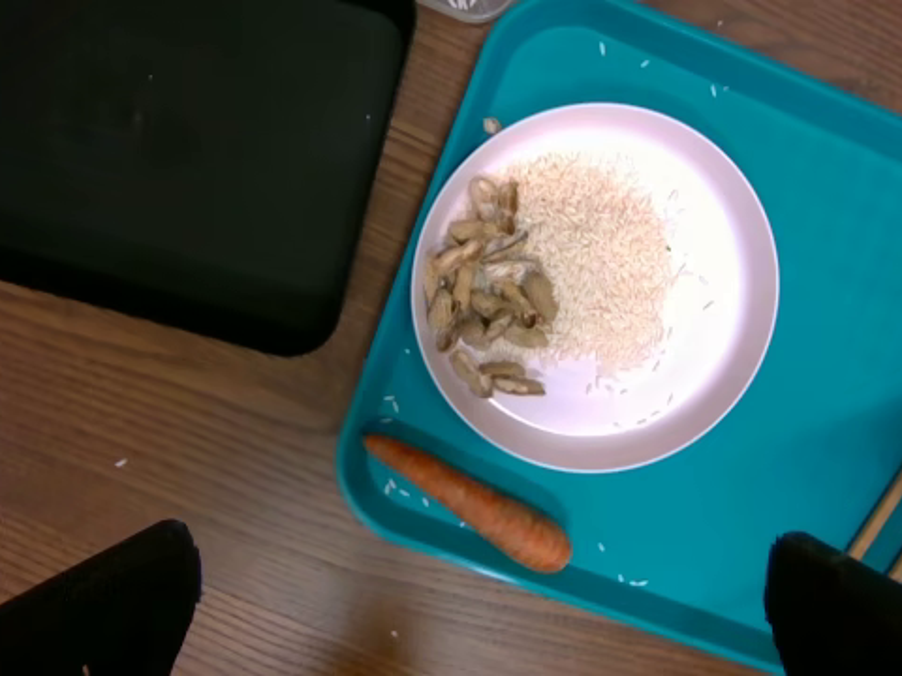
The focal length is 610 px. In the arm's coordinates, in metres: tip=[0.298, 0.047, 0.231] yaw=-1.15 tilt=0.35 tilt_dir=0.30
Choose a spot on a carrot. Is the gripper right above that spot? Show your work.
Carrot: pixel (513, 526)
Where the gripper would land: (462, 356)
Offset right in the picture ≈ 0.027 m
Offset up in the picture ≈ -0.087 m
Picture right, in the arm's axes = (cos(yaw), sin(yaw)) = (cos(-1.15), sin(-1.15)) = (0.408, -0.913)
Picture up, in the arm's axes = (-sin(yaw), cos(yaw)) = (0.913, 0.408)
Move = offset right · picture right + offset up · picture up = 0.027 · (0.408, -0.913) + (-0.087) · (0.913, 0.408) = (-0.068, -0.060) m
New position = tip + move = (0.298, 0.047) + (-0.068, -0.060) = (0.230, -0.013) m
Distance to move = √((-0.068)² + (-0.060)²) = 0.091 m
Lined up (within 0.02 m)? 0.091 ≥ 0.02, so no
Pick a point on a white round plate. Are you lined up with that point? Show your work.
White round plate: pixel (606, 423)
Where the gripper would land: (462, 356)
Offset right in the picture ≈ 0.078 m
Offset up in the picture ≈ -0.037 m
Picture right, in the arm's axes = (cos(yaw), sin(yaw)) = (cos(-1.15), sin(-1.15)) = (0.408, -0.913)
Picture up, in the arm's axes = (-sin(yaw), cos(yaw)) = (0.913, 0.408)
Move = offset right · picture right + offset up · picture up = 0.078 · (0.408, -0.913) + (-0.037) · (0.913, 0.408) = (-0.002, -0.086) m
New position = tip + move = (0.298, 0.047) + (-0.002, -0.086) = (0.296, -0.039) m
Distance to move = √((-0.002)² + (-0.086)²) = 0.086 m
Lined up (within 0.02 m)? 0.086 ≥ 0.02, so no
